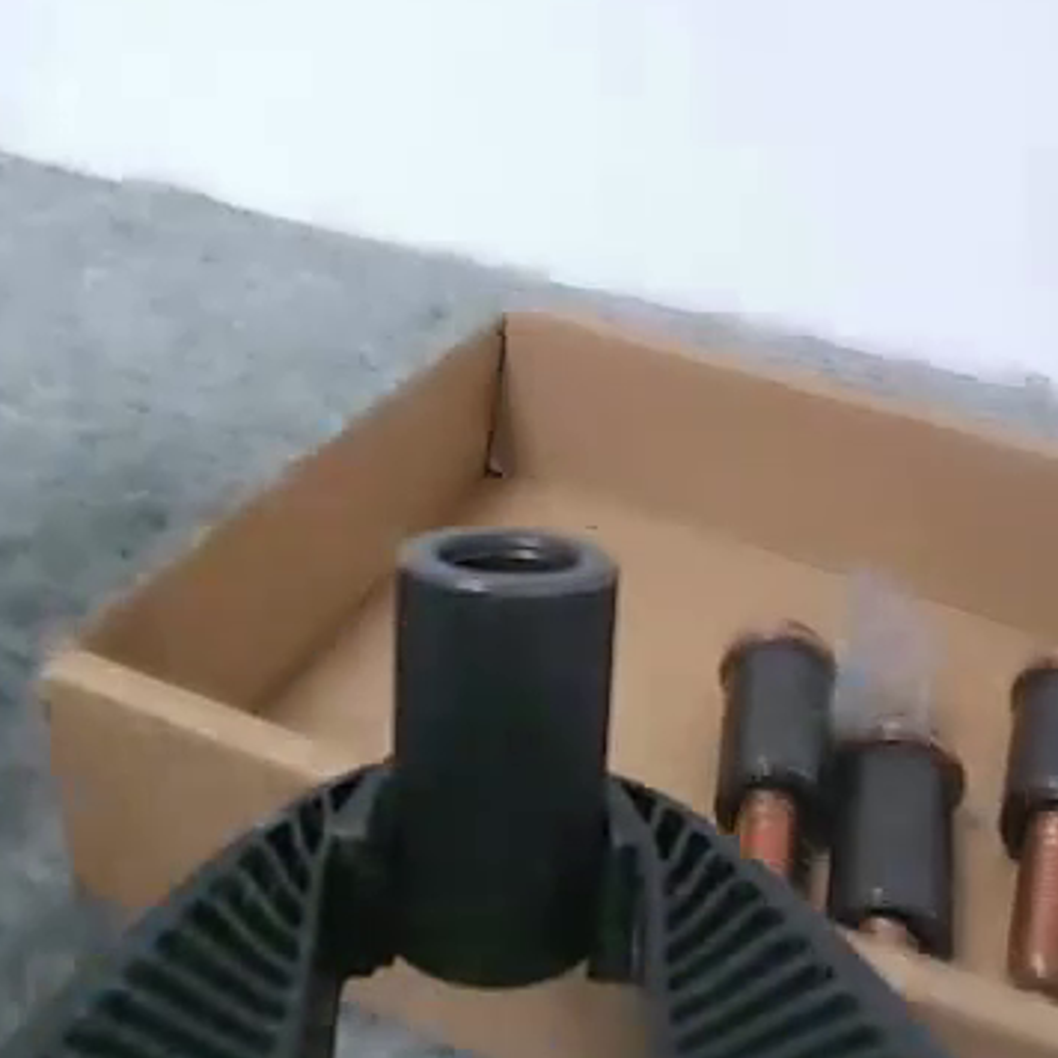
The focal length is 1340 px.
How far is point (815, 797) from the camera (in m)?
0.204
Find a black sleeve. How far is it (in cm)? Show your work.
Position in the image: (497, 708)
Edges: (485, 985), (501, 531)
Size in pixels = sqrt((501 - 485)^2 + (985 - 531)^2) = 454 px
Actual size: about 3.8 cm
Depth = focal length * actual size / size in pixels = 1340 * 3.8 / 454 = 11.2 cm
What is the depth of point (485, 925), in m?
0.111
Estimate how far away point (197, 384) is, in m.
0.342
